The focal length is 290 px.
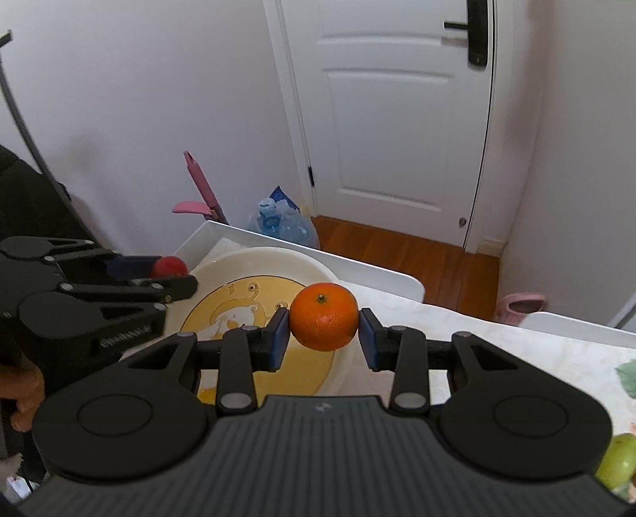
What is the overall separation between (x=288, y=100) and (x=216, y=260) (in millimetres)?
1033

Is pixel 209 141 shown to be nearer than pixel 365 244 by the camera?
Yes

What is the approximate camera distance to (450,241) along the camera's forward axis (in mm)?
1285

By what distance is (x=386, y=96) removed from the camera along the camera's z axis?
0.96 metres

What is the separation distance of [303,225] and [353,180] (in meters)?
0.46

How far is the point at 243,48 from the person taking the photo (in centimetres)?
84.8

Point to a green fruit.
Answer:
[618,465]

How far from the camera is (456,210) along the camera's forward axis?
115.3 cm

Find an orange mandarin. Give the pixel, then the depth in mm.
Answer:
[324,316], 123 mm

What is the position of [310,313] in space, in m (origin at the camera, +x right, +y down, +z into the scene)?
(-0.005, 0.029, 0.125)

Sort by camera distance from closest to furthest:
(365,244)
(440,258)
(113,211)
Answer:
(113,211)
(440,258)
(365,244)

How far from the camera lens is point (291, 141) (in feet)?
4.17

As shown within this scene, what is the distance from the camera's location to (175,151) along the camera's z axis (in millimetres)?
758

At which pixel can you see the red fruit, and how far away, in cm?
(171,265), 20.0 cm

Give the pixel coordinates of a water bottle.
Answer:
(284, 226)

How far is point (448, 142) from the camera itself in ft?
3.17

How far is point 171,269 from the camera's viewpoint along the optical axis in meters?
0.20

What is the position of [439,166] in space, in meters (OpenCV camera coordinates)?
(0.457, -0.303, 1.056)

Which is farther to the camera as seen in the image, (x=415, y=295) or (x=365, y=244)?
(x=365, y=244)

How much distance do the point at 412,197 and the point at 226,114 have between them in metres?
0.82

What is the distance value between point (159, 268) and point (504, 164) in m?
1.11
